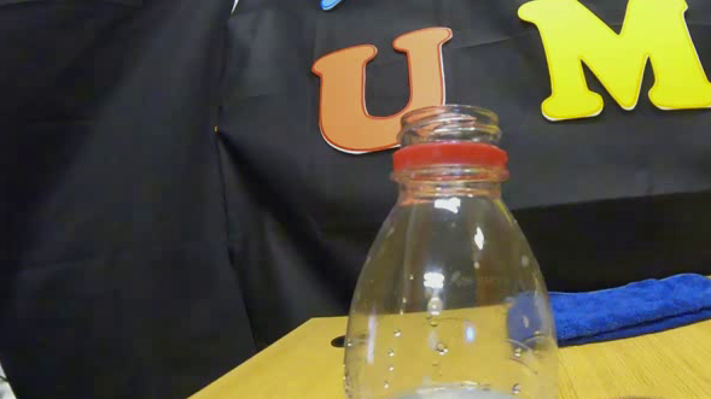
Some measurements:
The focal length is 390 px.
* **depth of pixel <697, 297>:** 323 mm
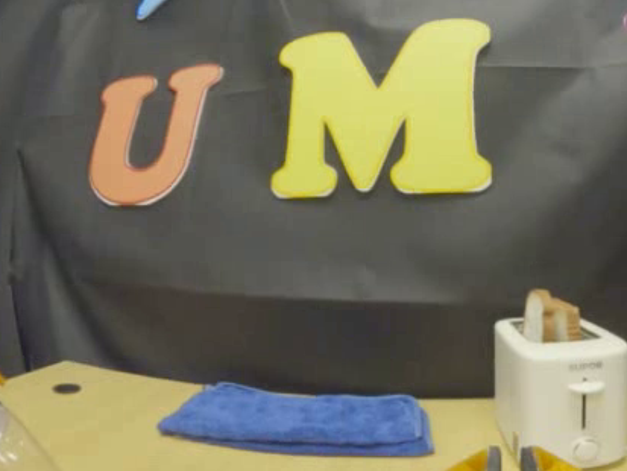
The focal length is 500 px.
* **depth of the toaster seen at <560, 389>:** 418 mm
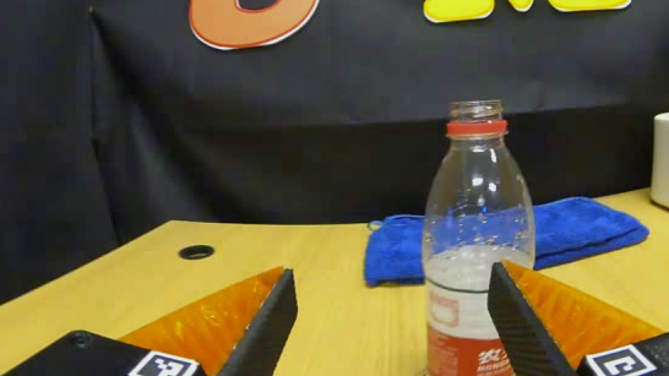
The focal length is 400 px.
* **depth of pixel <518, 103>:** 501 mm
